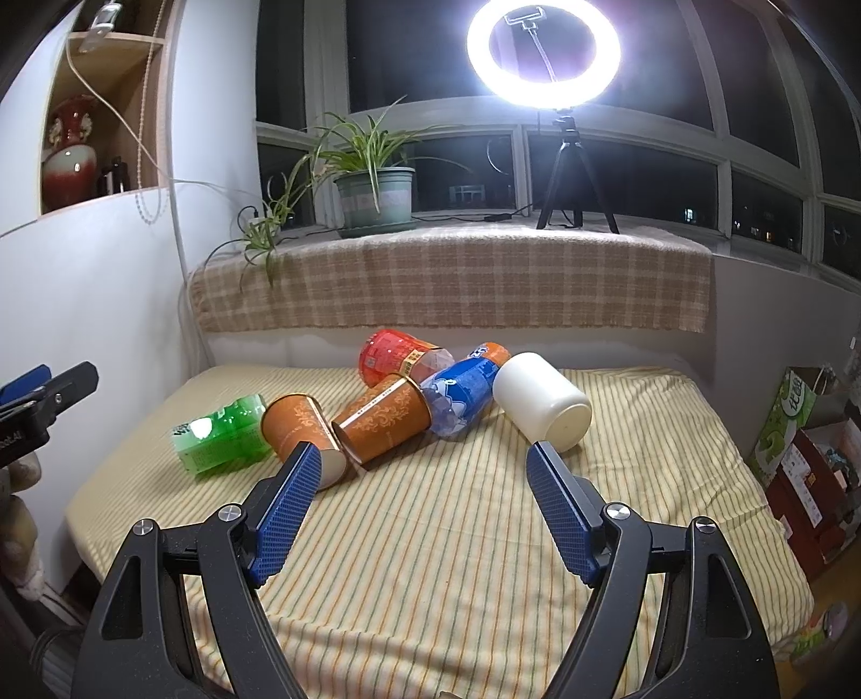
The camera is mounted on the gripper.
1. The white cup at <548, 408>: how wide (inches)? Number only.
2.7
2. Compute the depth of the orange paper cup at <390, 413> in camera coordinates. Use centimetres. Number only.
31.0
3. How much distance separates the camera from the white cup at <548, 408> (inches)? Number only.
11.0
